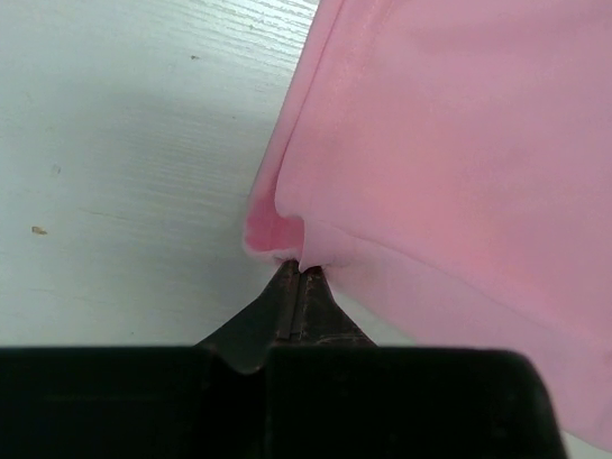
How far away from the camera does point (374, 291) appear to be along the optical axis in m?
0.213

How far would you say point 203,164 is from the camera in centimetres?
19.0

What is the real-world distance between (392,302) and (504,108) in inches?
4.04

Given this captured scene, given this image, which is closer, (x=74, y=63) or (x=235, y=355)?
(x=235, y=355)

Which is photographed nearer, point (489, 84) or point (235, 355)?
point (235, 355)

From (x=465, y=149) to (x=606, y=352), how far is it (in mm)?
143

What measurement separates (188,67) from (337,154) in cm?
7.1

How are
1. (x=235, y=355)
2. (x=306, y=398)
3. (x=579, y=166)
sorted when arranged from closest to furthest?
1. (x=306, y=398)
2. (x=235, y=355)
3. (x=579, y=166)

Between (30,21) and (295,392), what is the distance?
0.193 metres

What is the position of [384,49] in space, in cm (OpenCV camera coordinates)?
(3.2, -7.4, 17.9)

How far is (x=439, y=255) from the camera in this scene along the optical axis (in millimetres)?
209

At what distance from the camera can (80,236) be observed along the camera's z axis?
0.196 meters

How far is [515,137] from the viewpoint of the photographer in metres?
0.192

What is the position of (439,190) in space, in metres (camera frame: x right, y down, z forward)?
(0.061, -0.018, 0.199)

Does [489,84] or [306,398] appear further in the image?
[489,84]

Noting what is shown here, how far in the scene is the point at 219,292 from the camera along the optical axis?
0.687 feet

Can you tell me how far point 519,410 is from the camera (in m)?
0.031

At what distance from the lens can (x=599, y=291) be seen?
22.1 centimetres

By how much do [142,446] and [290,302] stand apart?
7.6cm

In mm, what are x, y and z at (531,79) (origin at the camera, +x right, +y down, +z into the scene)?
(97, -64, 184)

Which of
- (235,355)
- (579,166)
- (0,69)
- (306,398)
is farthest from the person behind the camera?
(579,166)

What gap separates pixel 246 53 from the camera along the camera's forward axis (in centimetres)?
17.7

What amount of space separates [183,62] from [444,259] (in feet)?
0.476
